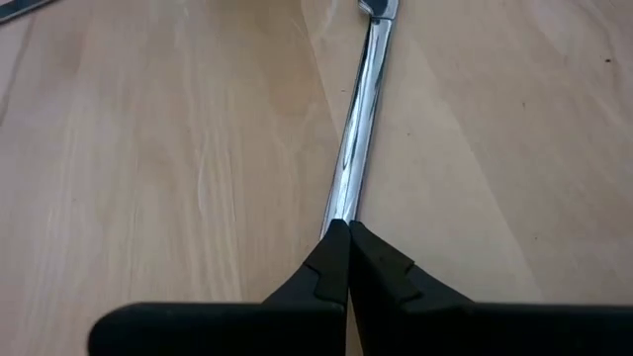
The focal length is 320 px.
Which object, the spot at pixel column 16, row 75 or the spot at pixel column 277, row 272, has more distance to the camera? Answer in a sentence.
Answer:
Comparing the spot at pixel column 16, row 75 with the spot at pixel column 277, row 272, the object at greater depth is the spot at pixel column 16, row 75.
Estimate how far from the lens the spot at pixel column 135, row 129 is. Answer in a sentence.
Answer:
Judging by eye, the spot at pixel column 135, row 129 is 12.6cm from the camera.
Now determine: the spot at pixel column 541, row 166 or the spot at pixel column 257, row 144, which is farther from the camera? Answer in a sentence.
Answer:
Measured from the camera, the farther of the spot at pixel column 541, row 166 and the spot at pixel column 257, row 144 is the spot at pixel column 257, row 144.
